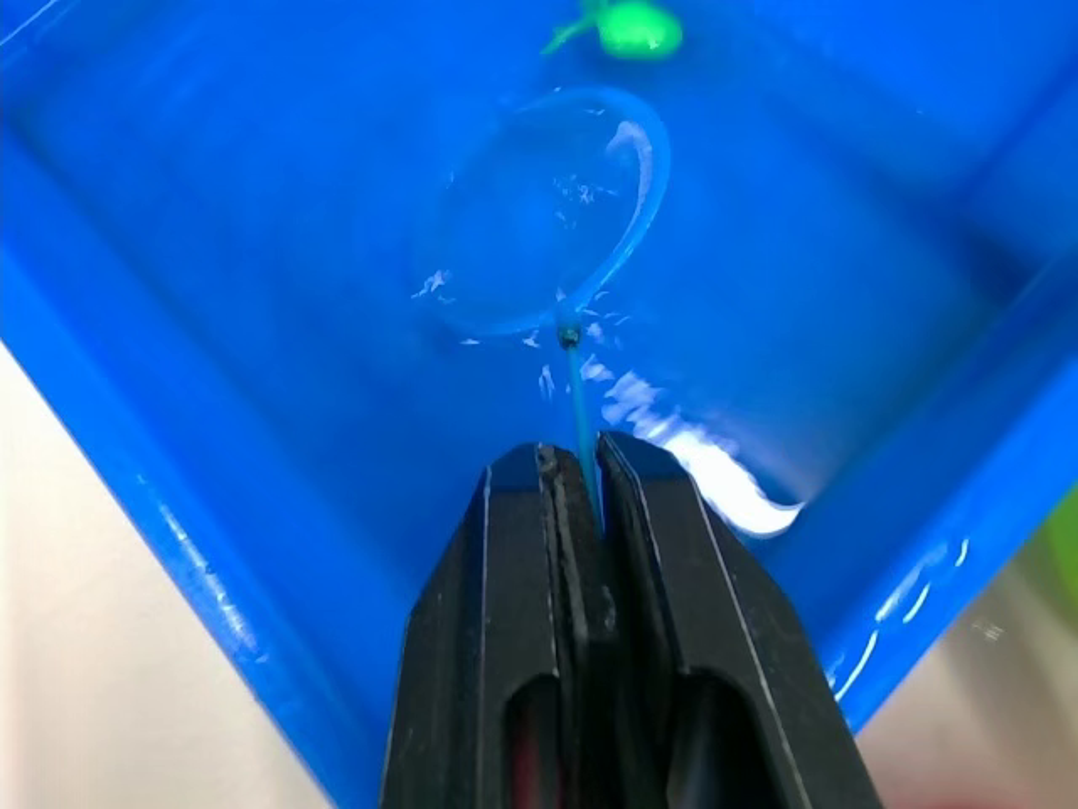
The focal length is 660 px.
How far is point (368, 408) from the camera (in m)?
0.160
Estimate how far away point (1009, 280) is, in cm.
15.5
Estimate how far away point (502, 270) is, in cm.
16.3
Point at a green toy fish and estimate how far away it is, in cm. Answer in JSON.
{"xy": [637, 29], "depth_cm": 17.6}
